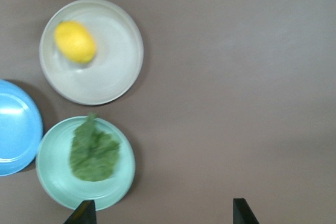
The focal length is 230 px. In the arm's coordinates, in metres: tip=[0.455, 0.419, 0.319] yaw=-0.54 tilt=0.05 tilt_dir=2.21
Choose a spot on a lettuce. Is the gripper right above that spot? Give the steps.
Lettuce: pixel (93, 152)
Where the gripper would land: (181, 131)
Offset right in the image ≈ -0.175 m
Offset up in the image ≈ -0.037 m
Image right, in the arm's axes = (cos(yaw), sin(yaw)) = (cos(-0.54), sin(-0.54)) = (0.858, -0.514)
Image up, in the arm's axes = (-sin(yaw), cos(yaw)) = (0.514, 0.858)
Move = offset right × image right + offset up × image up = -0.175 × (0.858, -0.514) + (-0.037) × (0.514, 0.858) = (-0.169, 0.058) m
Goal = tip + move = (0.455, 0.419) + (-0.169, 0.058) = (0.286, 0.477) m
Length of the move = √((-0.169)² + 0.058²) = 0.179 m
Lined up (within 0.02 m)? 0.179 ≥ 0.02, so no
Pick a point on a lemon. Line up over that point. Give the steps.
Lemon: pixel (75, 42)
Where the gripper would land: (181, 131)
Offset right in the image ≈ -0.181 m
Offset up in the image ≈ 0.169 m
Image right, in the arm's axes = (cos(yaw), sin(yaw)) = (cos(-0.54), sin(-0.54)) = (0.858, -0.514)
Image up, in the arm's axes = (-sin(yaw), cos(yaw)) = (0.514, 0.858)
Move = offset right × image right + offset up × image up = -0.181 × (0.858, -0.514) + 0.169 × (0.514, 0.858) = (-0.068, 0.238) m
Goal = tip + move = (0.455, 0.419) + (-0.068, 0.238) = (0.387, 0.657) m
Length of the move = √((-0.068)² + 0.238²) = 0.248 m
Lined up to begin with (within 0.02 m)? 0.248 ≥ 0.02, so no
